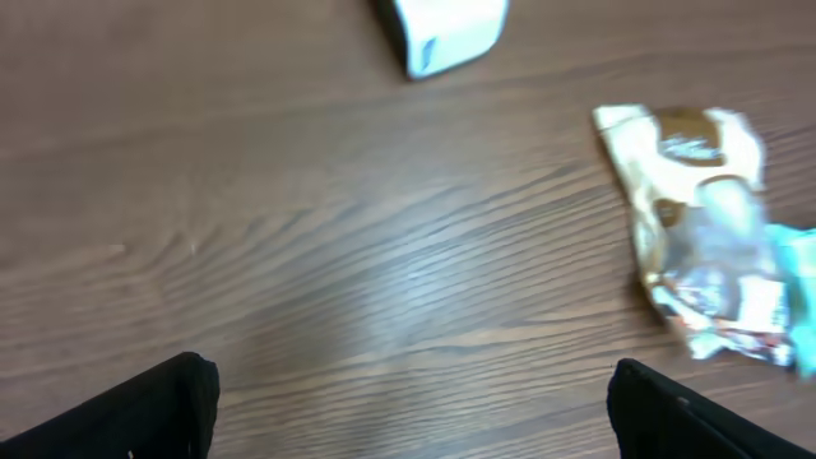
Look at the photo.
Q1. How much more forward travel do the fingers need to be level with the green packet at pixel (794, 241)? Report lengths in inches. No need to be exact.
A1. 9 inches forward.

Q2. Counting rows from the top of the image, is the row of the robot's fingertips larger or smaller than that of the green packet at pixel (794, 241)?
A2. Larger.

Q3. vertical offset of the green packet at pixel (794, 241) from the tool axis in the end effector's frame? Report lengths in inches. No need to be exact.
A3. 3 inches down.

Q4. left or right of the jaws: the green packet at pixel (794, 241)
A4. Right.

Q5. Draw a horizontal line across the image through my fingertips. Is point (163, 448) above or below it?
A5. Below.

